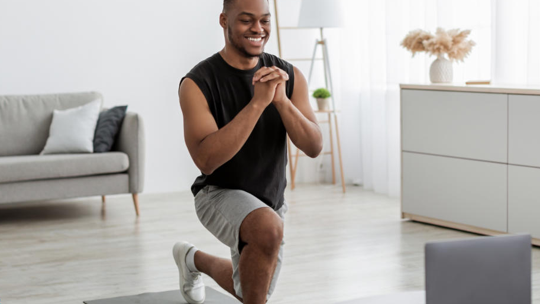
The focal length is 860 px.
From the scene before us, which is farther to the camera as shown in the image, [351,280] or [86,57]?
[86,57]

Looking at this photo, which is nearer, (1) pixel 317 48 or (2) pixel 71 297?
(2) pixel 71 297

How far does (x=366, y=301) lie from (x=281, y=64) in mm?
1241

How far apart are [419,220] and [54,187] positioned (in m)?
2.34

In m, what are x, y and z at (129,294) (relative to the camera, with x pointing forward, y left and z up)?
(3.80, 0.61, -0.63)

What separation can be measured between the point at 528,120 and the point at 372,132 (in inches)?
91.2

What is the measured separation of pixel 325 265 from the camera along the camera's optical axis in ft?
14.0

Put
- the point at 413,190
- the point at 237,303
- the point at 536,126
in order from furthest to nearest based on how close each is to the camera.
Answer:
the point at 413,190
the point at 536,126
the point at 237,303

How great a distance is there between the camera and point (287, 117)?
2.93 meters

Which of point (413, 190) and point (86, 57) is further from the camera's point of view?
point (86, 57)

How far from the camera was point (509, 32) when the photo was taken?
17.7ft

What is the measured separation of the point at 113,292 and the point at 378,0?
146 inches

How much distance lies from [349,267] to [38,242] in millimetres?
1868

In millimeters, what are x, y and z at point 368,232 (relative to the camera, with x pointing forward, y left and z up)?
(5105, -585, -478)

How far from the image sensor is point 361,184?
281 inches

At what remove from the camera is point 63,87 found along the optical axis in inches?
257

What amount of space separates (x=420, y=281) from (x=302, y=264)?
26.0 inches

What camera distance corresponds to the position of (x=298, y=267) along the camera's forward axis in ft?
13.9

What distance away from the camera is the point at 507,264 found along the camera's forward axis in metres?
1.91

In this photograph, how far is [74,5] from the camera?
6531 millimetres

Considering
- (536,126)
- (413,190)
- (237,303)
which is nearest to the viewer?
(237,303)

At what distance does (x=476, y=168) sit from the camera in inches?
193

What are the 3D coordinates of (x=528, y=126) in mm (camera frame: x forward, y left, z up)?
(4570, -1375, 134)
